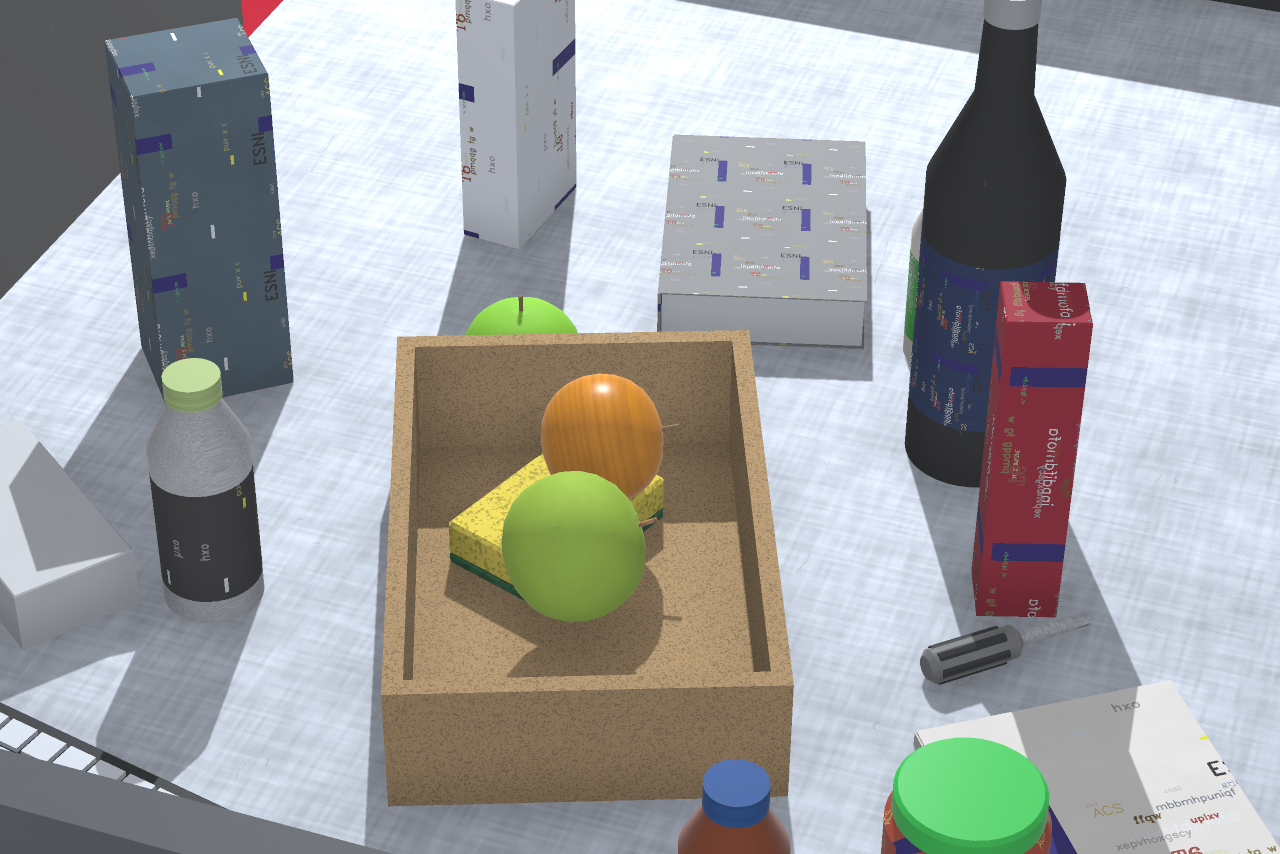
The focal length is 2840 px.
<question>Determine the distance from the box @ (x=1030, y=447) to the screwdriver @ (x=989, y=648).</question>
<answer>0.11 m</answer>
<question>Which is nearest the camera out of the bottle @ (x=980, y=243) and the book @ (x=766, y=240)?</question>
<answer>the bottle</answer>
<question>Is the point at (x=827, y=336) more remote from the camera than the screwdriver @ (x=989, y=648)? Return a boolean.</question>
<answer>true</answer>
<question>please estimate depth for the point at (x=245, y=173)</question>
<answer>1.61 m</answer>
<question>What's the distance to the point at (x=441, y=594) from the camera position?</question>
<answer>1.54 m</answer>
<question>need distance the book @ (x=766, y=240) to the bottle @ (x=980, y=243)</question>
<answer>0.26 m</answer>
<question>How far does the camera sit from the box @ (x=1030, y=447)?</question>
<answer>1.47 m</answer>
